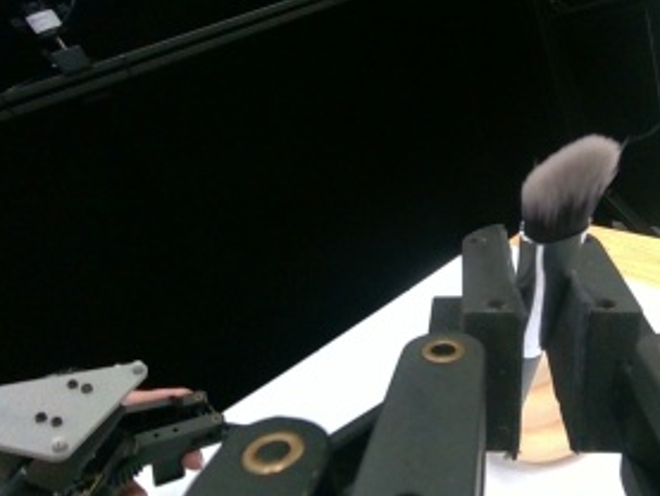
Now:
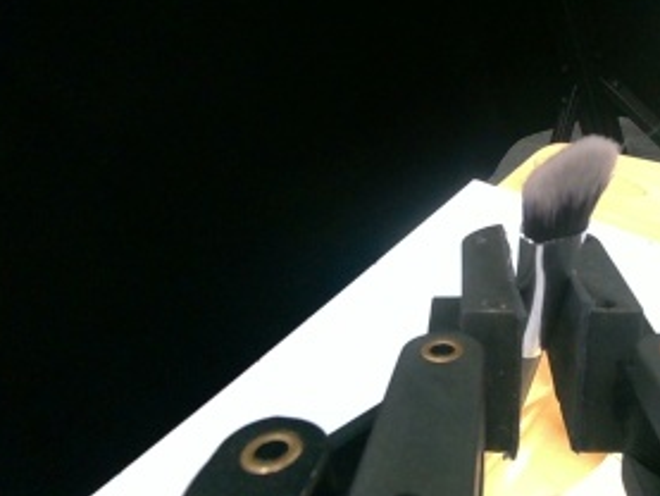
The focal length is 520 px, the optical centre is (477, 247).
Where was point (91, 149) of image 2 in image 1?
[172, 206]
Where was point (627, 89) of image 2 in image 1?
[619, 196]
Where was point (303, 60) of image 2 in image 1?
[349, 151]
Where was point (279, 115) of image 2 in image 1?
[324, 193]
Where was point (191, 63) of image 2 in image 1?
[262, 146]
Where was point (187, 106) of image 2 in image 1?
[252, 179]
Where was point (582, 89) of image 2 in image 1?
hidden
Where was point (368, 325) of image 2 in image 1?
[402, 324]
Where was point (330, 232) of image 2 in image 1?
[351, 297]
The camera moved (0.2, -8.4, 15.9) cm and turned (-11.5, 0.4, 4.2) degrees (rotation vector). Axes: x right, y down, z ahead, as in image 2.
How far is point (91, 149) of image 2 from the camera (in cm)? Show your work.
Same point in image 1: (172, 206)
Lens distortion: small
Without the rotation = (172, 206) rotated by (11.5, -0.4, -4.2) degrees = (151, 121)
Shift in x = 151 − 91 = 60 px
Pixels from centre = 151 − 477 = -326 px
Depth = (focal length × move right − pixels from centre × move ahead) ÷ shift = (520 × 0.2 − (-326) × 15.9) ÷ 60 = (104 − (-5183.4)) ÷ 60 = 5287.4 ÷ 60 = 88.1 cm
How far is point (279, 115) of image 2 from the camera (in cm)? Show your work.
Same point in image 1: (324, 193)
Lens distortion: small
Without the rotation = (324, 193) rotated by (11.5, -0.4, -4.2) degrees = (306, 96)
Shift in x = 306 − 279 = 27 px
Pixels from centre = 306 − 477 = -171 px
Depth = (focal length × move right − pixels from centre × move ahead) ÷ shift = (520 × 0.2 − (-171) × 15.9) ÷ 27 = (104 − (-2718.9)) ÷ 27 = 2822.9 ÷ 27 = 104.6 cm
